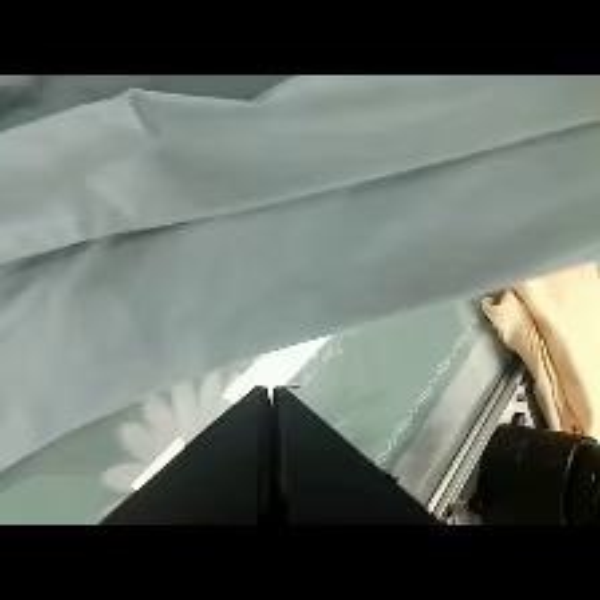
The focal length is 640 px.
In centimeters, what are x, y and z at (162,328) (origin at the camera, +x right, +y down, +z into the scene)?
(-6.2, 1.0, 34.2)

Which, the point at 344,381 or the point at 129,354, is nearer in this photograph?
the point at 129,354

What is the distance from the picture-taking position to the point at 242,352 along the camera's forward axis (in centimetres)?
38.3

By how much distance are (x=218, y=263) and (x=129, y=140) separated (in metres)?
0.084

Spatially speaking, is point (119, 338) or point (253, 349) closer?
point (119, 338)

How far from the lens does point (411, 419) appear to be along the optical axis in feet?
1.683

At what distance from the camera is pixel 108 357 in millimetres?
319

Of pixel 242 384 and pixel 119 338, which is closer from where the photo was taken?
pixel 119 338

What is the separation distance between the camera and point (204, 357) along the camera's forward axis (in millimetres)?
363

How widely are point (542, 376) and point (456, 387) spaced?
0.130 metres

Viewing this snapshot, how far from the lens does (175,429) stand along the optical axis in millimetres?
348

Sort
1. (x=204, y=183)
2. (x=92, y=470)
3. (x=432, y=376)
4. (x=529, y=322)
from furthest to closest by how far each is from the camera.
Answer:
(x=529, y=322)
(x=432, y=376)
(x=204, y=183)
(x=92, y=470)

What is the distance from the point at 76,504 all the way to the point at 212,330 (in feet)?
0.384

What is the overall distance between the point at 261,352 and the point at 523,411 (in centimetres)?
36.4

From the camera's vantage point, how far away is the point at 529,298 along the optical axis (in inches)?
23.88

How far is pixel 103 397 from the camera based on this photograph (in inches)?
12.49

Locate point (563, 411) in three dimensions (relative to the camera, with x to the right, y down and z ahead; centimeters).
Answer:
(29.8, 10.6, 67.4)

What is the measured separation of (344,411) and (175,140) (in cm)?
21.9

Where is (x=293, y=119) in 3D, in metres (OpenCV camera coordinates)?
(0.009, -0.122, 0.409)

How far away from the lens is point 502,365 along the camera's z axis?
0.629 metres

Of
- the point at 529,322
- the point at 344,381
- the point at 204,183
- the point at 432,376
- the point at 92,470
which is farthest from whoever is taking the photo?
the point at 529,322

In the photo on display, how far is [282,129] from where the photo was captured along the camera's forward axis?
1.321 ft

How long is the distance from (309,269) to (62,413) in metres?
0.189
